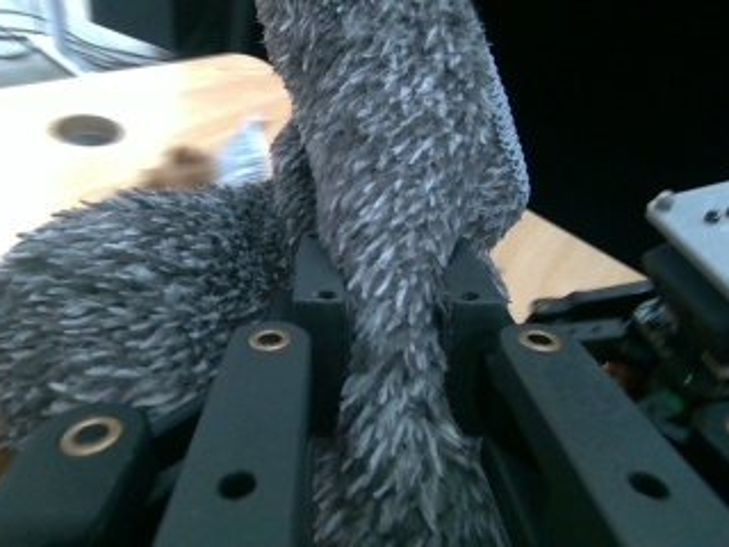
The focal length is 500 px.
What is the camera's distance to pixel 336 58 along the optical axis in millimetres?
99

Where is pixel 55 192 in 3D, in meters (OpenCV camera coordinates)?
(-0.199, -0.052, 0.310)

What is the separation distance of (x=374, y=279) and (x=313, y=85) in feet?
0.139

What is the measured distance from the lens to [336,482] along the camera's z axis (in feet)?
0.265

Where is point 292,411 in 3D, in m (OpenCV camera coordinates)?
(-0.009, 0.017, 0.061)

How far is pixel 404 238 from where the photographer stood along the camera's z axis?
0.091 meters

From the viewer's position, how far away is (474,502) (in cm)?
7.9

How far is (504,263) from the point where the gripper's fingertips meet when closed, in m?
0.299

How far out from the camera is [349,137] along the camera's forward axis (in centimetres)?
9.7

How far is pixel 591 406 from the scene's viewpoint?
0.063 meters

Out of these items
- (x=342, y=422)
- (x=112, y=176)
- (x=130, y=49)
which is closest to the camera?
(x=342, y=422)

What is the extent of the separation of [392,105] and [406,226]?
0.080ft

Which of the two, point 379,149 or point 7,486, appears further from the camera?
point 379,149

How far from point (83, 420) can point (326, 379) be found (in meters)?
0.039

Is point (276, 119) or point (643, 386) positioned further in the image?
point (276, 119)

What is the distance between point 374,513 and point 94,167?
34.4 cm

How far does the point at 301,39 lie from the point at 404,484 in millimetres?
85

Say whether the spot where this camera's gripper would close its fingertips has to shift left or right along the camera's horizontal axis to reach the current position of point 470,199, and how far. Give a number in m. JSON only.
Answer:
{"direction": "right", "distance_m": 0.021}

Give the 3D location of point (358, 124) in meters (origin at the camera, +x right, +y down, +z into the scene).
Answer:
(-0.001, -0.029, 0.096)

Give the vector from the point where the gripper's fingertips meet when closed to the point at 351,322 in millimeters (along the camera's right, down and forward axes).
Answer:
(-3, 13, -19)

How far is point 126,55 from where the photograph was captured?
1.854 metres

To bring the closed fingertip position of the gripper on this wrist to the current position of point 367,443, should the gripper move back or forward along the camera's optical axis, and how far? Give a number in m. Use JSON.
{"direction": "back", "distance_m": 0.028}

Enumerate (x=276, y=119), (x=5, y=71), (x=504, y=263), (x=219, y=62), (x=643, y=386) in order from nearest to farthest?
1. (x=643, y=386)
2. (x=504, y=263)
3. (x=276, y=119)
4. (x=219, y=62)
5. (x=5, y=71)

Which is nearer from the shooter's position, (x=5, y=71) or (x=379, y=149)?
(x=379, y=149)

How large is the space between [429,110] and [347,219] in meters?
0.027

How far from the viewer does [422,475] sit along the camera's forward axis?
0.078 metres

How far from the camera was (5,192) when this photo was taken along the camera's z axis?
0.297 m
